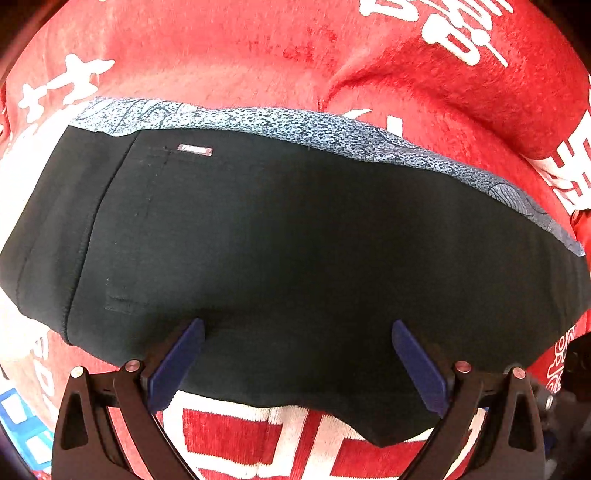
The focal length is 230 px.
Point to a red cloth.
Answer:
[229,55]

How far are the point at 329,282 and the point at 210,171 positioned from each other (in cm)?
9.7

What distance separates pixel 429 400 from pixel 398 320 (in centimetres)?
4.8

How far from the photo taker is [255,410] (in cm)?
9.8

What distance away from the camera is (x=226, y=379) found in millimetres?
100

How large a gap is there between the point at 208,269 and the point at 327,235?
0.224ft

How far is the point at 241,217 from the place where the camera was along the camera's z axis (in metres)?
0.124

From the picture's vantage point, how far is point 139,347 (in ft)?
0.316

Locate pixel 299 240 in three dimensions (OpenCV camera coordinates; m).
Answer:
(0.001, -0.006, 0.125)

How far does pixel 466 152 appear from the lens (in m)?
0.175

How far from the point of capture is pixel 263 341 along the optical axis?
107mm

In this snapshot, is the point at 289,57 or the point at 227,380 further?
the point at 289,57

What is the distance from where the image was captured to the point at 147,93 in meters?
0.142

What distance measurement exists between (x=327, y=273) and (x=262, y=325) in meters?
0.043

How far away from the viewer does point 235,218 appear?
123 millimetres

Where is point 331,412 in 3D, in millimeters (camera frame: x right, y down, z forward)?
(18, 86, 98)

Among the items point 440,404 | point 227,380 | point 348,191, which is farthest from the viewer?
point 348,191

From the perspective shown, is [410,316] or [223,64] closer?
[410,316]

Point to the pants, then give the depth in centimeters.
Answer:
[296, 240], 12.5 centimeters
